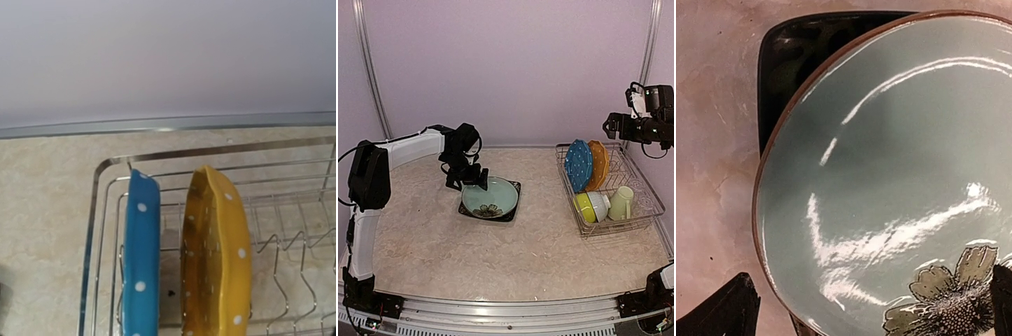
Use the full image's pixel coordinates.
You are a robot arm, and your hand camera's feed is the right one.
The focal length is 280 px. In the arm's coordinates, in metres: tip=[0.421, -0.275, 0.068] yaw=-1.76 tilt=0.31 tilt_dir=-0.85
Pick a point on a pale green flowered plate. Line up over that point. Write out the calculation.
Pale green flowered plate: at (923, 174)
Where the gripper would land: (857, 243)
Offset right in the picture ≈ 0.033 m
Offset up in the picture ≈ 0.032 m
Picture right, in the arm's axes = (cos(yaw), sin(yaw)) = (cos(-1.76), sin(-1.76)) = (-0.188, -0.982)
Picture up, in the arm's axes = (-sin(yaw), cos(yaw)) = (0.982, -0.188)
Move = offset right × picture right + offset up × picture up = 0.033 × (-0.188, -0.982) + 0.032 × (0.982, -0.188) = (0.025, -0.038) m
Target = tip + move = (0.421, -0.275) + (0.025, -0.038) = (0.446, -0.313) m
Length of the move = √(0.025² + (-0.038)²) = 0.045 m
Lined up to begin with (within 0.02 m)? 0.045 ≥ 0.02, so no
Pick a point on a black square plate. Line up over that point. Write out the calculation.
Black square plate: at (794, 53)
Where the gripper would land: (857, 243)
Offset right in the picture ≈ -0.024 m
Offset up in the picture ≈ 0.086 m
Picture right, in the arm's axes = (cos(yaw), sin(yaw)) = (cos(-1.76), sin(-1.76)) = (-0.188, -0.982)
Picture up, in the arm's axes = (-sin(yaw), cos(yaw)) = (0.982, -0.188)
Move = offset right × picture right + offset up × picture up = -0.024 × (-0.188, -0.982) + 0.086 × (0.982, -0.188) = (0.089, 0.007) m
Target = tip + move = (0.421, -0.275) + (0.089, 0.007) = (0.510, -0.268) m
Length of the move = √(0.089² + 0.007²) = 0.089 m
Lined up to begin with (within 0.02 m)? 0.089 ≥ 0.02, so no
